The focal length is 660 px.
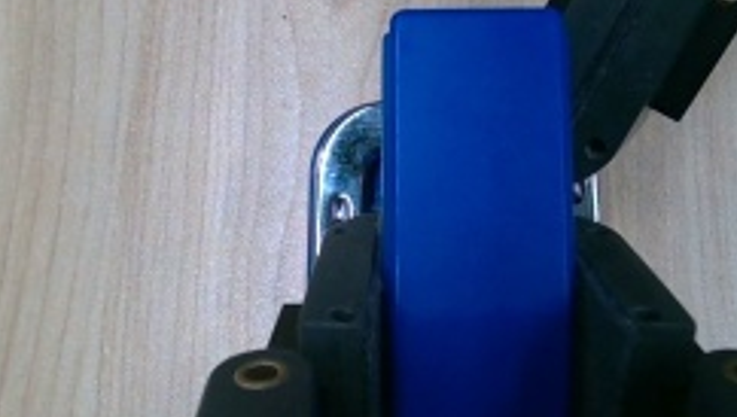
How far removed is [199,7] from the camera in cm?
15.1

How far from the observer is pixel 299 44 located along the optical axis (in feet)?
0.49

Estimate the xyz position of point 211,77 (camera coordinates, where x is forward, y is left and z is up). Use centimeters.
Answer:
(14.8, 3.4, 2.9)

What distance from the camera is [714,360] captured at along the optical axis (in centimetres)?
6.4

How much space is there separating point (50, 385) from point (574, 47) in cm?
11.9

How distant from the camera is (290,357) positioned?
6.7 cm

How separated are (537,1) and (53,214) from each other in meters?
0.12

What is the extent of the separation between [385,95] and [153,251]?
81mm

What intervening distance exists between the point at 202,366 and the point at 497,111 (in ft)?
0.29

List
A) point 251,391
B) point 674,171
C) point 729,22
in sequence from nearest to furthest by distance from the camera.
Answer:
point 251,391 < point 729,22 < point 674,171

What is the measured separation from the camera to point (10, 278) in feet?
0.46

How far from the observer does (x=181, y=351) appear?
0.445 feet

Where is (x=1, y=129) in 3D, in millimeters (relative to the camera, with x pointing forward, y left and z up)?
(148, 80, 17)

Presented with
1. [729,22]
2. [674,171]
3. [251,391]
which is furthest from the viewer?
[674,171]

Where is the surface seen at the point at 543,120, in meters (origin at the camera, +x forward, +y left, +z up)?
(0.075, -0.020, 0.010)

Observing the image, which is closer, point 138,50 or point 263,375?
point 263,375

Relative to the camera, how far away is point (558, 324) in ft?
0.23

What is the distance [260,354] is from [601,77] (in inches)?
2.33

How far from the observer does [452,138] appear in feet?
0.25

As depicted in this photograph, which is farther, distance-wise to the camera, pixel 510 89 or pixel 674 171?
pixel 674 171

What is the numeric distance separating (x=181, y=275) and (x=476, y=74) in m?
0.09

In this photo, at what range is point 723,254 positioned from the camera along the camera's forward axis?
132 mm
